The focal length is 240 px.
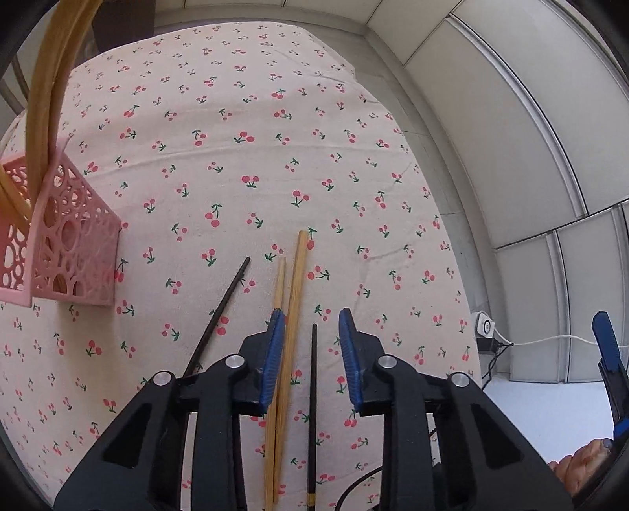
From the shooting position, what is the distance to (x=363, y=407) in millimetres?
64

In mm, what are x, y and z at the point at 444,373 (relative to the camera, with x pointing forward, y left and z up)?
(207, -137, -122)

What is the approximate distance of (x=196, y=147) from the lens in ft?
0.573

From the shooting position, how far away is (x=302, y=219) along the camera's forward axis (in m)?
0.193

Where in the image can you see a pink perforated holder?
(66, 251)

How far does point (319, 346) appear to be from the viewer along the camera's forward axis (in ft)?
0.574

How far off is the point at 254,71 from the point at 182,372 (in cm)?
29.9

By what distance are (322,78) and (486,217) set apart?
60.7 cm

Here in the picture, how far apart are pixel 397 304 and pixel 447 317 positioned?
0.071 metres

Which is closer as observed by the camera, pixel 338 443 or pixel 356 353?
pixel 356 353

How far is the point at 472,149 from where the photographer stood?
55.7 centimetres

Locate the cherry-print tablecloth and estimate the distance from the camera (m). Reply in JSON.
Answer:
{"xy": [244, 130], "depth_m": 0.191}

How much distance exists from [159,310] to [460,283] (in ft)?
0.950

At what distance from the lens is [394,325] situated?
0.200 m

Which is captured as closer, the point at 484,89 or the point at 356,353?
the point at 356,353

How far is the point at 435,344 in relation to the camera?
210 mm

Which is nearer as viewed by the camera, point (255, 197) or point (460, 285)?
point (255, 197)

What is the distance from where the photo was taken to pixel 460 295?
234 mm

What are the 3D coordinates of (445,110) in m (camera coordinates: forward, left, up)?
(0.596, -0.426, 0.476)
